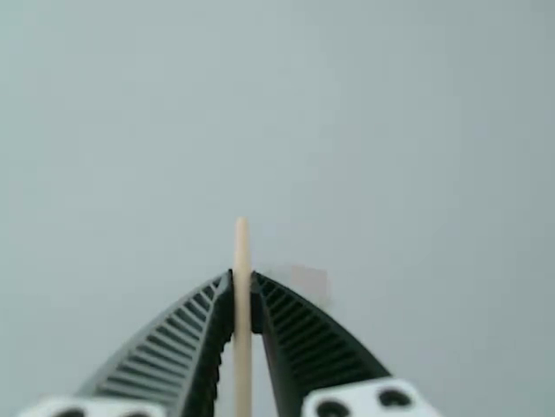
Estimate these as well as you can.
the pale wall @ column 391, row 130 camera distance = 17.1 inches
estimated depth of the spot at pixel column 77, row 371 = 13.3 inches
depth reading for the spot at pixel column 33, row 193 = 14.7 inches
depth at the spot at pixel column 112, row 20 = 15.7 inches
the spot at pixel column 419, row 346 distance from lens = 16.6 inches
the spot at pixel column 542, row 200 camera depth = 17.7 inches
the spot at pixel column 107, row 264 camera distance = 14.3 inches
distance from camera to the spot at pixel column 136, row 301 = 14.2 inches
